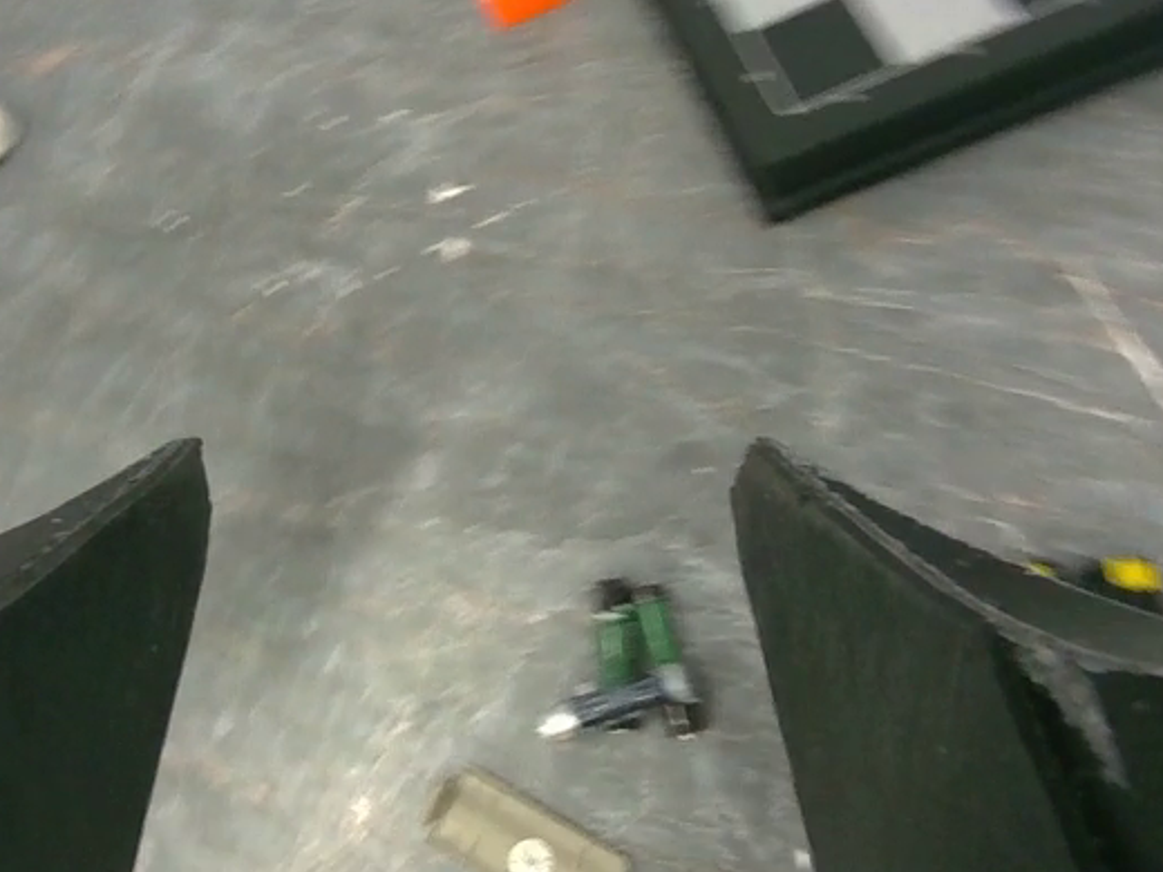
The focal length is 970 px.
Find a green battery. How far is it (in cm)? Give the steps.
Position in the image: (654, 600)
Edge pixels: (647, 583), (688, 737)
Span in the image = sqrt((688 - 647)**2 + (737 - 583)**2) = 159 px
Actual span ~ 4.4 cm
Distance from the camera = focal length * actual span / span in the image = 970 * 4.4 / 159 = 26.8 cm
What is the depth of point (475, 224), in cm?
35.7
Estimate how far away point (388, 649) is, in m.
0.31
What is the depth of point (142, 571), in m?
0.12
